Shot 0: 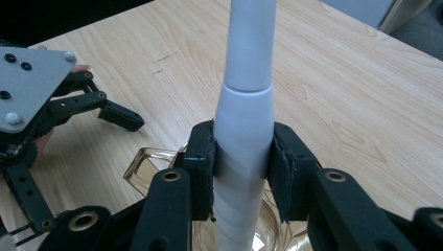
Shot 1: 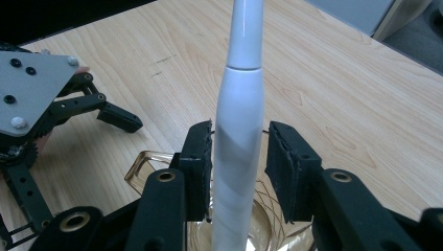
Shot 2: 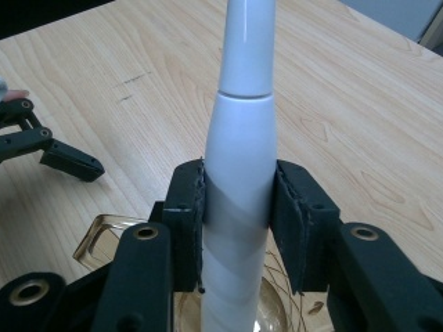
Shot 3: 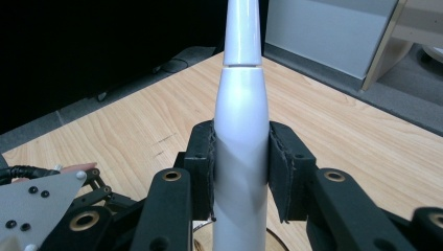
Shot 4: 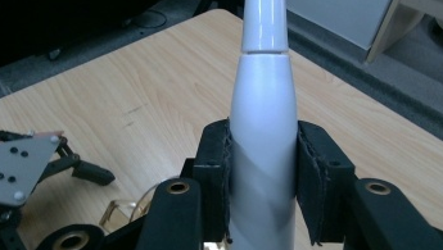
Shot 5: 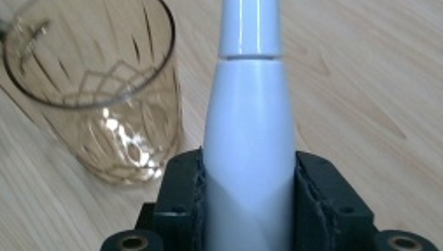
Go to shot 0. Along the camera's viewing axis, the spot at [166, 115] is 25.8 centimeters out.
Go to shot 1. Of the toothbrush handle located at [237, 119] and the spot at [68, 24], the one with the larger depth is the spot at [68, 24].
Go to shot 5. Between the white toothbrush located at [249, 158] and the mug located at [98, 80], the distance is 18.1 centimeters.
